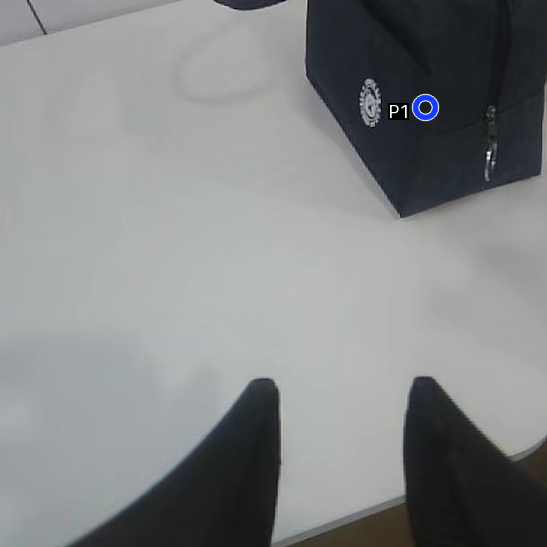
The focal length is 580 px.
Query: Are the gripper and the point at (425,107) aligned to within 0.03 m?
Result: No
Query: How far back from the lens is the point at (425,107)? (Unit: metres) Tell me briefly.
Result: 0.387 m from the camera.
